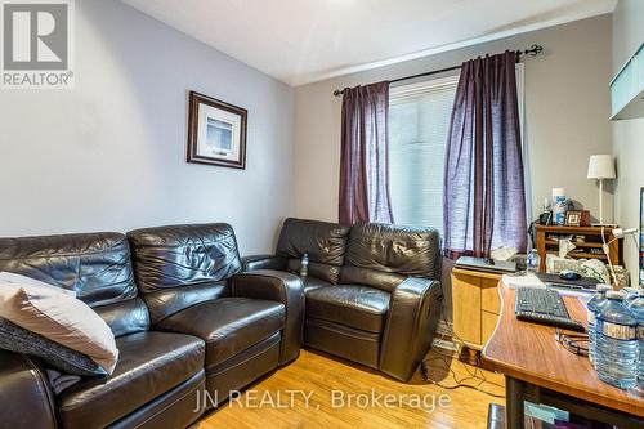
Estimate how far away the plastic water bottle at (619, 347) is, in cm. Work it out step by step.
Edge pixels: (616, 291), (616, 387)
Actual size: about 23.6 cm
Size in the image = 387 - 291 = 96 px
Focal length: about 320 px
Distance from the camera = focal length * actual size / size in the image = 320 * 23.6 / 96 = 78.7 cm
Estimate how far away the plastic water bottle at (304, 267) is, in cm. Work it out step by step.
Edge pixels: (305, 253), (303, 277)
Actual size: about 24.2 cm
Size in the image = sqrt((305 - 303)^2 + (277 - 253)^2) = 24 px
Distance from the camera = focal length * actual size / size in the image = 320 * 24.2 / 24 = 322.7 cm
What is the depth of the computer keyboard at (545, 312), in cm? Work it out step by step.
Edge pixels: (515, 314), (585, 328)
Actual size: about 27.4 cm
Size in the image = sqrt((585 - 515)^2 + (328 - 314)^2) = 71 px
Distance from the camera = focal length * actual size / size in the image = 320 * 27.4 / 71 = 123.5 cm
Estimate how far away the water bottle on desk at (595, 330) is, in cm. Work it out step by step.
Edge pixels: (606, 285), (591, 364)
Actual size: about 22.2 cm
Size in the image = sqrt((606 - 591)^2 + (364 - 285)^2) = 80 px
Distance from the camera = focal length * actual size / size in the image = 320 * 22.2 / 80 = 88.8 cm
